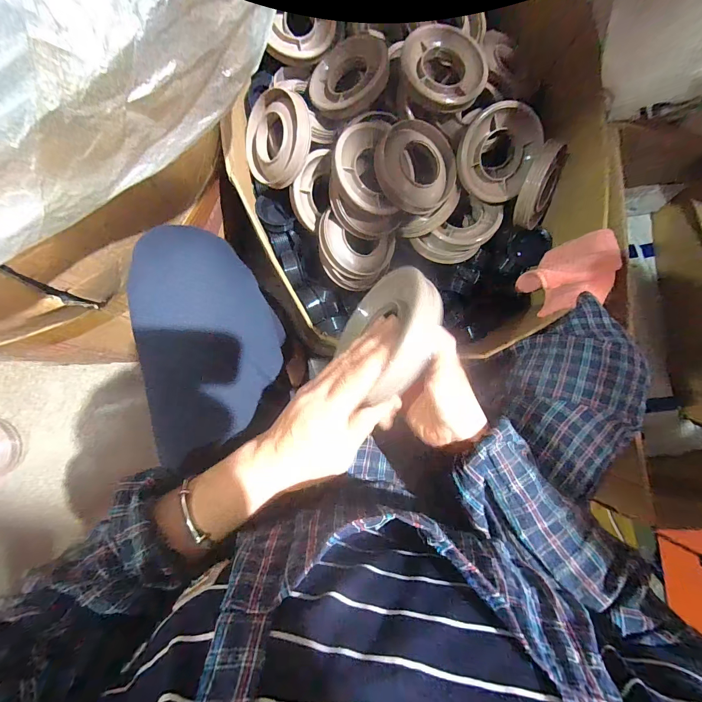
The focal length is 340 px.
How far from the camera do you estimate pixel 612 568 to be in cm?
26.8

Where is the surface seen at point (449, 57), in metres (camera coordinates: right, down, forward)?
(0.145, -0.430, 0.496)

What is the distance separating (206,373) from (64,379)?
2.007ft

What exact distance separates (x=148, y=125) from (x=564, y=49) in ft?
2.14

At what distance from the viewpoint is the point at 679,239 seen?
81.1 cm

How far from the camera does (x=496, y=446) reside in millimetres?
292

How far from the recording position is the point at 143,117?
217 mm

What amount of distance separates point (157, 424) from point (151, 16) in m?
0.31

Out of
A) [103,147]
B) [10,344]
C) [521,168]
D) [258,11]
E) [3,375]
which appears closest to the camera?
[103,147]

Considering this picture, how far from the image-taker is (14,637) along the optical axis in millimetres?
203

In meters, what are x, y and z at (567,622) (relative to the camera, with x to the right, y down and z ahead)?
(0.123, 0.154, 0.192)

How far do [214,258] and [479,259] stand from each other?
0.45m

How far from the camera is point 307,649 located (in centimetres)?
16.7

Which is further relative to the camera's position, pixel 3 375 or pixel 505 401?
pixel 3 375

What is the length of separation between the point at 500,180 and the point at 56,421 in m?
0.98

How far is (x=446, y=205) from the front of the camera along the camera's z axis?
52.2 cm

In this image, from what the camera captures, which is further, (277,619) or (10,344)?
(10,344)

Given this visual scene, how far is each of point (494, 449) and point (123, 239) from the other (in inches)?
16.16

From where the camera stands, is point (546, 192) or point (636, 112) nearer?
point (636, 112)

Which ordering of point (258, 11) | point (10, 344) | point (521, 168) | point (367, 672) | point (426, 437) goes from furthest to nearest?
point (521, 168), point (10, 344), point (426, 437), point (258, 11), point (367, 672)

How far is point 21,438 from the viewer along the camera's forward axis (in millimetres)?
712

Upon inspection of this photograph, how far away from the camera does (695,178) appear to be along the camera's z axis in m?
0.75

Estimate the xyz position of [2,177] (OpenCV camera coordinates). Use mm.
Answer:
(-198, -99, 192)
